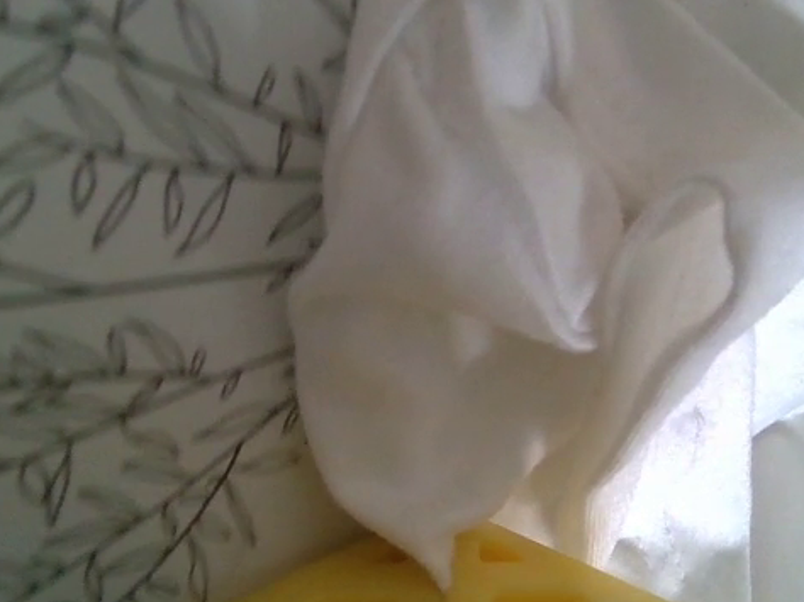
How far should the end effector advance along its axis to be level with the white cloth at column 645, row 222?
0.4 in

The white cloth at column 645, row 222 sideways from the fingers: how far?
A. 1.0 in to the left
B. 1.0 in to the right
B. 1.0 in to the right

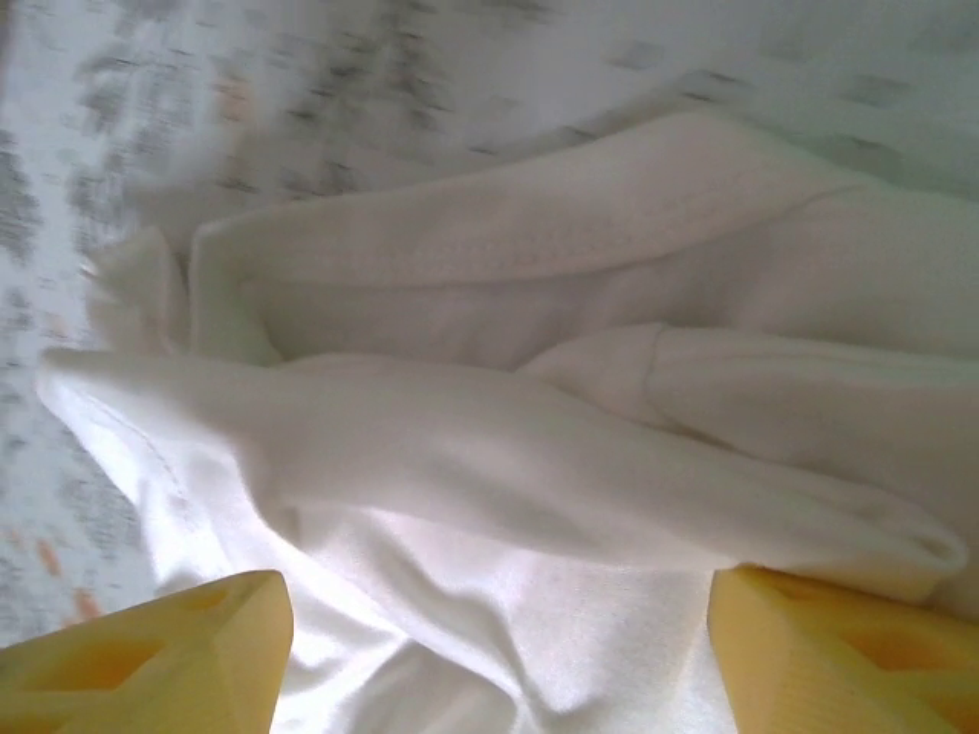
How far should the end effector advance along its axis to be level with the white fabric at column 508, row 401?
0.6 in

